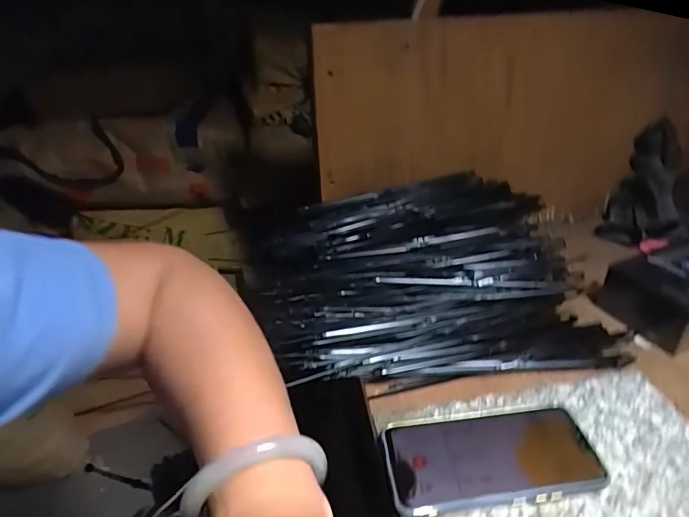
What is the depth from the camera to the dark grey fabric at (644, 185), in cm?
65.1
